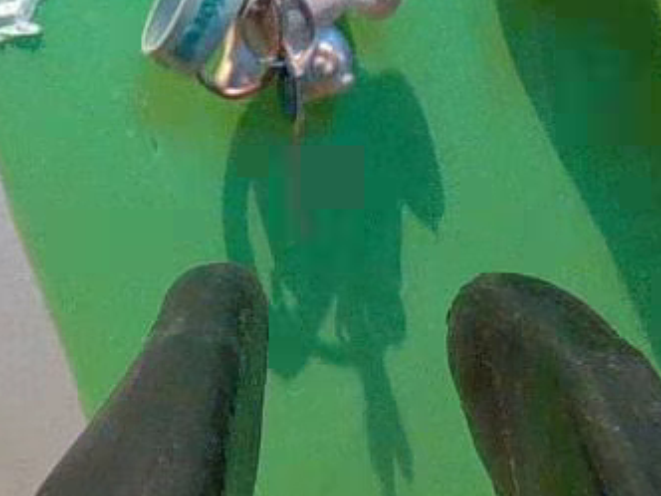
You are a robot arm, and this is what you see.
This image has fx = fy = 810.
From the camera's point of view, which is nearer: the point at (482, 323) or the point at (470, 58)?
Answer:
I'd say the point at (482, 323).
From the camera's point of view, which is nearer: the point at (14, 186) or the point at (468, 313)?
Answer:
I'd say the point at (468, 313).
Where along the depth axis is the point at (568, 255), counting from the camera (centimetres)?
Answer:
Close to 28.0 cm.
